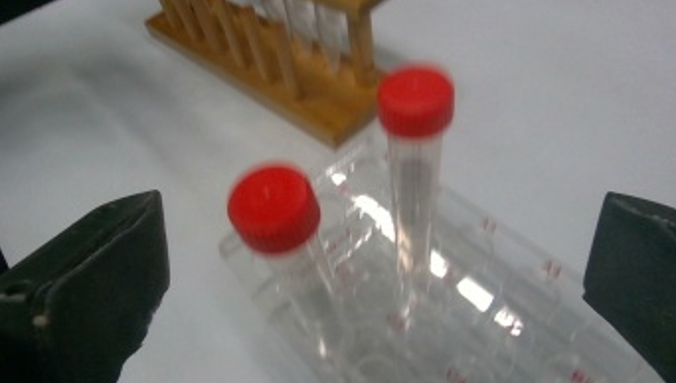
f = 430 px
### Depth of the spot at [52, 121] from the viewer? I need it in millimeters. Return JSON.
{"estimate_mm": 332}

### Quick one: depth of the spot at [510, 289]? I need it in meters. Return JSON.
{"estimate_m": 0.152}

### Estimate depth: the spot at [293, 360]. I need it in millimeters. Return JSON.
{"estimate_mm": 201}

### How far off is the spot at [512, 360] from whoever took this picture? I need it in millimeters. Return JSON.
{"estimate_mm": 151}

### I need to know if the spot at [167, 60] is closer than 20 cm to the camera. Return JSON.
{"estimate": false}

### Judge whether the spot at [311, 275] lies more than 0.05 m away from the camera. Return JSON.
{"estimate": true}

